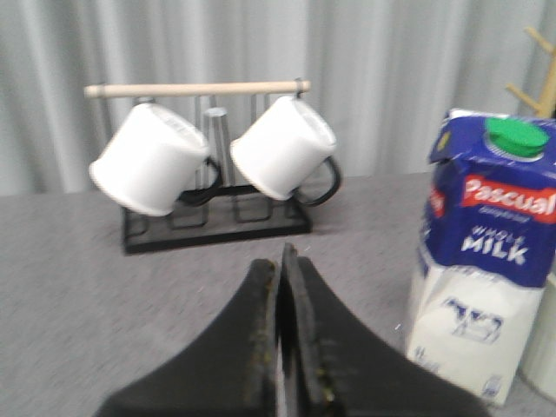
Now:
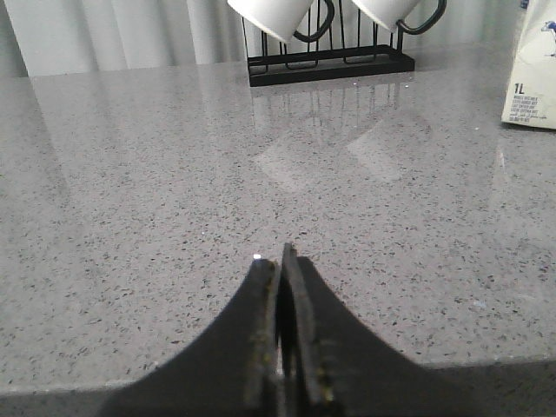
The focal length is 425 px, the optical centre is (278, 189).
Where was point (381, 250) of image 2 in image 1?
out of view
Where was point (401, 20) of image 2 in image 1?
[296, 190]
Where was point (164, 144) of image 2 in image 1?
out of view
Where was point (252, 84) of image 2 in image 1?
[127, 250]
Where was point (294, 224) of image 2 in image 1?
out of view
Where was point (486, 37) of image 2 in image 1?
[383, 164]
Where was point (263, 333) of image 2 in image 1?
on the gripper
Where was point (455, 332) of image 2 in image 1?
out of view
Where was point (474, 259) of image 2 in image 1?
out of view
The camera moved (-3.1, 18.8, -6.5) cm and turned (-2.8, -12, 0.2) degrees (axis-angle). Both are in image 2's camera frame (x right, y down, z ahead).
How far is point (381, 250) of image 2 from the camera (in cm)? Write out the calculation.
Same point in image 1: out of view, so can't triangulate
Depth by eye ≈ 23.8 cm
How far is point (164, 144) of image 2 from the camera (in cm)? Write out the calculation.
Same point in image 1: out of view, so can't triangulate
Depth by eye ≈ 41.2 cm
